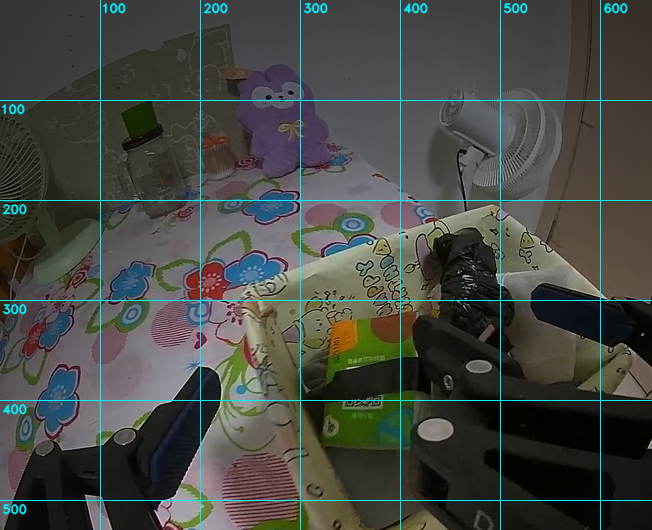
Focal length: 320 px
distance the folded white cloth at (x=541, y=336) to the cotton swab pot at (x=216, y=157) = 53cm
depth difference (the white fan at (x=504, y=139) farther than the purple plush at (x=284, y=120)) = 10cm
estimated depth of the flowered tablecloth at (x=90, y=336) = 29cm
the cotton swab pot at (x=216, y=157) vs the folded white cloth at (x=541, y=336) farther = the cotton swab pot
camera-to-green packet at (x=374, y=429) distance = 14cm
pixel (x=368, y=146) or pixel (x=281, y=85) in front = pixel (x=281, y=85)
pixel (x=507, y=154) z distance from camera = 58cm
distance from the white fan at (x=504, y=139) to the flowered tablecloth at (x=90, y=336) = 81cm
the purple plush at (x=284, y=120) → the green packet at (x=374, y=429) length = 48cm
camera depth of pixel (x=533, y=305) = 13cm
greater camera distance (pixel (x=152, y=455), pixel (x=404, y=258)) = pixel (x=404, y=258)
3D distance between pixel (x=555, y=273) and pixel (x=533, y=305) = 5cm
